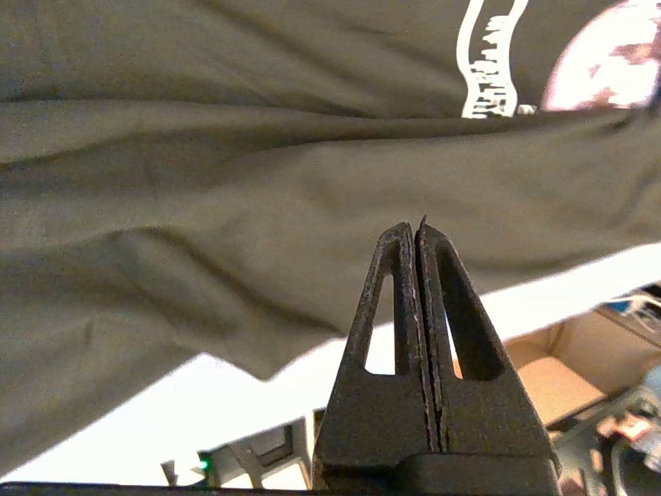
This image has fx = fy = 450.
> Give the 3D distance separating the cloth near [207, 207] and the spot at [341, 83]. [mm] Leave out the unit.
75
> ok so the spot at [30, 158] and the spot at [478, 180], which one is further away from the camera in this shot
spot at [478, 180]
> Depth estimate for the cloth near [207, 207], please. [mm] Leave out the unit.
175
> Checking: how far is the spot at [345, 297] from my camera right now? [mm] Leave out the unit.
226
> How far off is the spot at [211, 434] from whoever took this picture? [mm] Leave out the unit.
251
> Can you tell if the spot at [200, 237] is more than 370 millimetres away from the camera?
no
> Guess how far the spot at [457, 56] is from the lens. [mm] Leave out the unit.
207
> For the log: distance between the spot at [478, 180] and the spot at [457, 56]? [mm] Leave out the unit.
64
